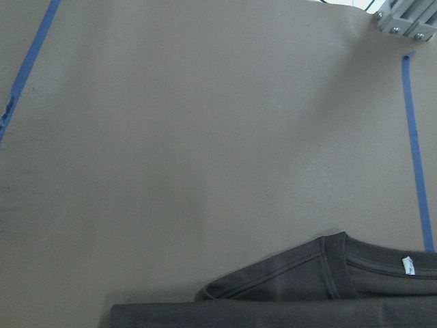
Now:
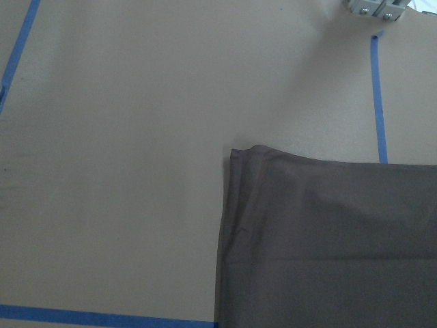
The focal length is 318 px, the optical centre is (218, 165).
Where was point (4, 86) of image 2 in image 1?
[13, 96]
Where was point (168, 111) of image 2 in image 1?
[190, 128]
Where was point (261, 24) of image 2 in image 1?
[287, 40]
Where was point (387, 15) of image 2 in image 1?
[419, 35]
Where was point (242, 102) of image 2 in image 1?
[268, 121]
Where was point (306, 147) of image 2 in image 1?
[338, 172]
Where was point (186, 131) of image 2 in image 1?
[208, 151]
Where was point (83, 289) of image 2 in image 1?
out of view
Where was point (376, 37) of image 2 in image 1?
[408, 57]
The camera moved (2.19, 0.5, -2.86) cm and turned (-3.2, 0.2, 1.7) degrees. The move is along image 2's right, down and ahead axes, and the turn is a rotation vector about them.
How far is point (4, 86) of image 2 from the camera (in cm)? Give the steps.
Match in image 1: (13, 96)
Lens distortion: small
Without the rotation = (13, 96) rotated by (3.2, -0.2, -1.7) degrees = (6, 83)
Parallax in y = 83 - 86 = -3 px, too small to triangulate
Depth ≈ 31.1 cm
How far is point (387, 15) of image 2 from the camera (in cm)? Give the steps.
Match in image 1: (419, 35)
Lens distortion: small
Without the rotation = (419, 35) rotated by (3.2, -0.2, -1.7) degrees = (418, 8)
Parallax in x = 418 - 387 = 31 px
Pixels from centre = 418 - 218 = 200 px
Depth = (focal length · move right - pixels from centre · move ahead) / parallax = (318 · 2.19 - 200 · (-2.86)) / 31 = (696.42 - (-572)) / 31 = 1268.42 / 31 = 40.9 cm
